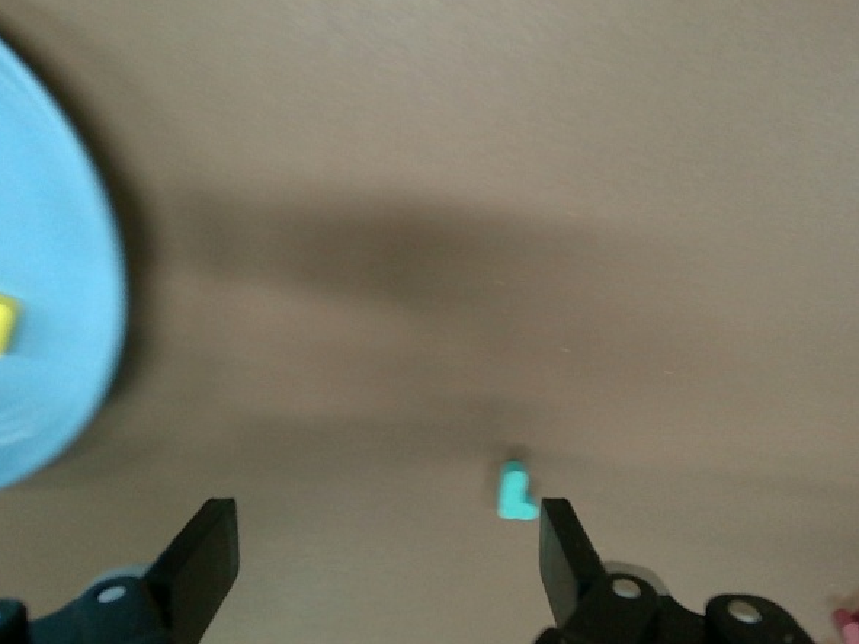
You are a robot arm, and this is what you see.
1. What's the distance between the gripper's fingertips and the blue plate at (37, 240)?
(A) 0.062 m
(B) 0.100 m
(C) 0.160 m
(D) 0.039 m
C
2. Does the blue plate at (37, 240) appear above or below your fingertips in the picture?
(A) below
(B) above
B
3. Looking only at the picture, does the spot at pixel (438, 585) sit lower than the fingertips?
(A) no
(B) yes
B
